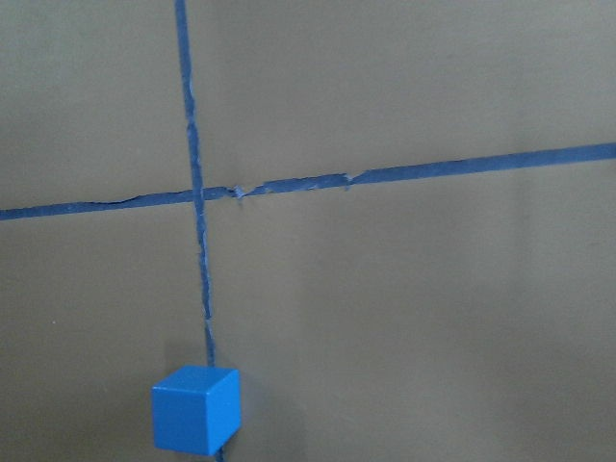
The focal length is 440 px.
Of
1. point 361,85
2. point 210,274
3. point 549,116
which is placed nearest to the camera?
point 549,116

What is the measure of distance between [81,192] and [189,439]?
0.767 feet

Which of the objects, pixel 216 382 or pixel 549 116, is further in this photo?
pixel 216 382

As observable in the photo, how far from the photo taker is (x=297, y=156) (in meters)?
0.340

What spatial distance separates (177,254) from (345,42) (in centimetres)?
21.5

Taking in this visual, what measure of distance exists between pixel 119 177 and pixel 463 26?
29.8 centimetres

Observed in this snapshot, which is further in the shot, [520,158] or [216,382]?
[216,382]

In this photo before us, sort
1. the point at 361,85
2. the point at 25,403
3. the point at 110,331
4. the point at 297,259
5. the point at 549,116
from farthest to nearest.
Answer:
the point at 25,403 → the point at 110,331 → the point at 297,259 → the point at 361,85 → the point at 549,116

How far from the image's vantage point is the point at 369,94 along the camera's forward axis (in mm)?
321

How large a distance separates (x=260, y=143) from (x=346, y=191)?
0.079 metres

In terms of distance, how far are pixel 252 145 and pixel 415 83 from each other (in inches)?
5.12

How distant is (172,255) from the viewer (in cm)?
37.8

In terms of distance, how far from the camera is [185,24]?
0.360 metres

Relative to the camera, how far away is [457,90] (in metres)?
0.304

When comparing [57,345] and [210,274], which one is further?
[57,345]

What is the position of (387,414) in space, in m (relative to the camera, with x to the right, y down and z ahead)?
(0.058, 0.138, 0.333)

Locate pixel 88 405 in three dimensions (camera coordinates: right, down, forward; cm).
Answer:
(-20.7, 16.5, 41.6)

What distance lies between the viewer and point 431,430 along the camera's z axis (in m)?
0.324

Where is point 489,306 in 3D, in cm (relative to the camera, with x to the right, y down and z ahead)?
(12.4, 5.3, 30.7)

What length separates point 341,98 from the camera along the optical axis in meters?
0.327

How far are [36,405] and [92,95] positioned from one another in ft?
0.998

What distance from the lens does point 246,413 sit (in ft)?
1.205

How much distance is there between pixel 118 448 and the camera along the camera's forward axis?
40.9cm
